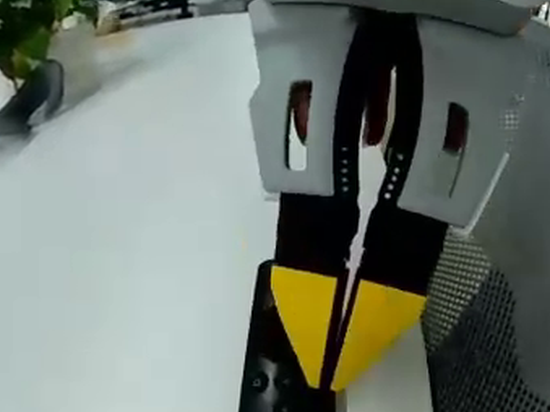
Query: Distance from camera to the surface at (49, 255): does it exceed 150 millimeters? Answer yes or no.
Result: Yes.
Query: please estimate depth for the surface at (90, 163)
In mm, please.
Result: Approximately 298 millimeters.
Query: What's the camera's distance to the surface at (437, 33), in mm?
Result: About 77 millimeters from the camera.
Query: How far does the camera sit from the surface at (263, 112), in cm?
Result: Maybe 9.7 centimeters.
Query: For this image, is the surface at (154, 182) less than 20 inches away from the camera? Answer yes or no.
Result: Yes.
